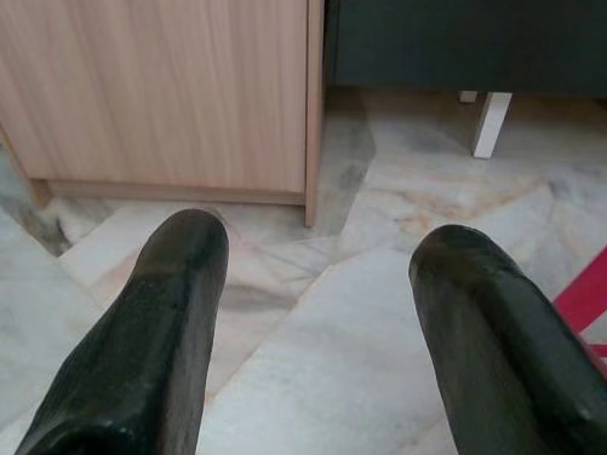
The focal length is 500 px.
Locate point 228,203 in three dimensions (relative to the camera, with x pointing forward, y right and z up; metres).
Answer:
(0.991, -0.152, 0.047)

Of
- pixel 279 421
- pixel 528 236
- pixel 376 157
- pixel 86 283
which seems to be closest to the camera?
pixel 279 421

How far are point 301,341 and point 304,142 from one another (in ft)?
1.062

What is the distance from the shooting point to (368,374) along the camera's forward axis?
2.433 feet

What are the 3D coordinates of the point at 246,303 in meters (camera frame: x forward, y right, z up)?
(0.826, -0.096, -0.129)

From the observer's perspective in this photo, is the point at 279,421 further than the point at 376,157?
No

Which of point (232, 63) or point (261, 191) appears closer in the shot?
point (232, 63)

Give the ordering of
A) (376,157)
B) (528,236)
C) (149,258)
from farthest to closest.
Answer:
(376,157) > (528,236) > (149,258)

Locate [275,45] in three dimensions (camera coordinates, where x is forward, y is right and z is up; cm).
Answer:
(69.1, -3.9, 25.8)

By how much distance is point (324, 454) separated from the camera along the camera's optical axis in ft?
2.159

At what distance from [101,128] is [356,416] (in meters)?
0.616

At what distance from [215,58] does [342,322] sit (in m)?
0.458

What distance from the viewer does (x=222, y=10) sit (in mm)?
659

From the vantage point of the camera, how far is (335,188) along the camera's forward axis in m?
1.034

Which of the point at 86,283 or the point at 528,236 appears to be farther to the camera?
the point at 528,236

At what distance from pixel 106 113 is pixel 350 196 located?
0.495 metres

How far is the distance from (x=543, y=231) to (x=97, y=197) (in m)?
0.890

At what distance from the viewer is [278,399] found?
0.710 m

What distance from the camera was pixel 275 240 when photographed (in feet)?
3.044

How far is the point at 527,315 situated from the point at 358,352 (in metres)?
0.724

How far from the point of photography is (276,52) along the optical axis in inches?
27.49

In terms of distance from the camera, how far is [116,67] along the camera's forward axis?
731 mm

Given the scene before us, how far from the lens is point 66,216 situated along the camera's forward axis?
95.7 cm
